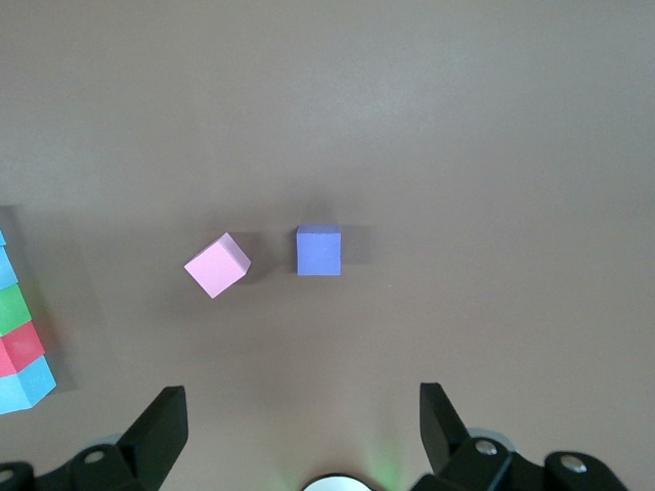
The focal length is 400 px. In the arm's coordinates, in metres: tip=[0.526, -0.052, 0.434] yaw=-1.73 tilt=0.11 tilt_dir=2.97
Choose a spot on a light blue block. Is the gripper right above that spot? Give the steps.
Light blue block: at (317, 240)
Where the gripper would land: (319, 219)
Error right in the image: about -0.002 m
Error up in the image: about -0.019 m
Image right, in the arm's axes = (cos(yaw), sin(yaw)) = (cos(-1.73), sin(-1.73)) = (-0.159, -0.987)
Image up, in the arm's axes = (-sin(yaw), cos(yaw)) = (0.987, -0.159)
Move = error right * image right + error up * image up = -0.002 * (-0.159, -0.987) + (-0.019) * (0.987, -0.159) = (-0.018, 0.005) m
Target = tip + move = (0.526, -0.052) + (-0.018, 0.005) = (0.508, -0.047) m
Length of the move = sqrt((-0.018)^2 + 0.005^2) = 0.019 m
Lined up (within 0.02 m)? 0.019 < 0.02, so yes
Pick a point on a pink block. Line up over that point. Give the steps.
Pink block: at (221, 265)
Where the gripper would land: (319, 219)
Error right in the image: about -0.134 m
Error up in the image: about -0.051 m
Image right, in the arm's axes = (cos(yaw), sin(yaw)) = (cos(-1.73), sin(-1.73)) = (-0.159, -0.987)
Image up, in the arm's axes = (-sin(yaw), cos(yaw)) = (0.987, -0.159)
Move = error right * image right + error up * image up = -0.134 * (-0.159, -0.987) + (-0.051) * (0.987, -0.159) = (-0.029, 0.140) m
Target = tip + move = (0.526, -0.052) + (-0.029, 0.140) = (0.497, 0.088) m
Length of the move = sqrt((-0.029)^2 + 0.140^2) = 0.143 m
Lined up to begin with (within 0.02 m)? 0.143 >= 0.02, so no
